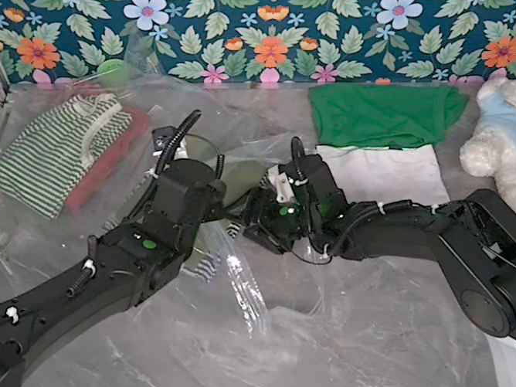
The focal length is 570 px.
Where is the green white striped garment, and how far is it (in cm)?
(35, 166), 104.0 cm
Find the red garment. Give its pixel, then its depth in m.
(76, 190), 1.013 m
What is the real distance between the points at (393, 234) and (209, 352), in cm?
37.4
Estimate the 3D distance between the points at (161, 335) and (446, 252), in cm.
51.0
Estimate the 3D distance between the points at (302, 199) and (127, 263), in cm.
31.2
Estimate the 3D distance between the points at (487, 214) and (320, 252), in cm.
26.3
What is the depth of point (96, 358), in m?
0.866
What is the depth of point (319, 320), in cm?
89.3
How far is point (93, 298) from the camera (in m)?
0.540
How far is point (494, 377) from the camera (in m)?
0.640
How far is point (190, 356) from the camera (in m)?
0.870
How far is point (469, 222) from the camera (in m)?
0.613
